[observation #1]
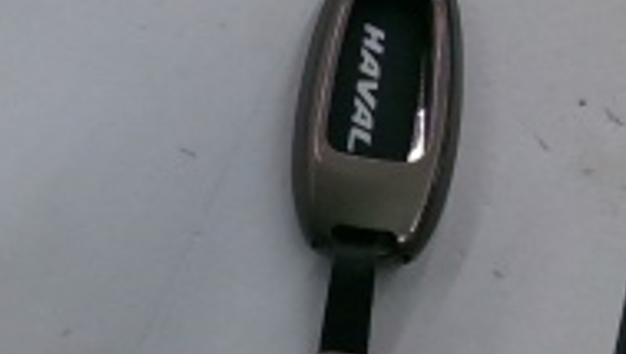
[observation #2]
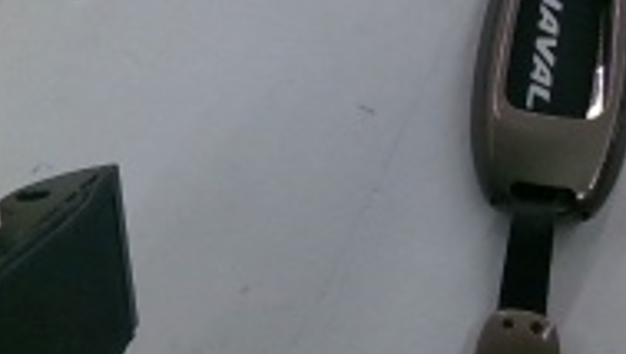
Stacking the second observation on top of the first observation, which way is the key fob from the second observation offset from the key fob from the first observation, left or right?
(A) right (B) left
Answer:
A
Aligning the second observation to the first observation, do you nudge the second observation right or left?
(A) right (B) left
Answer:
B
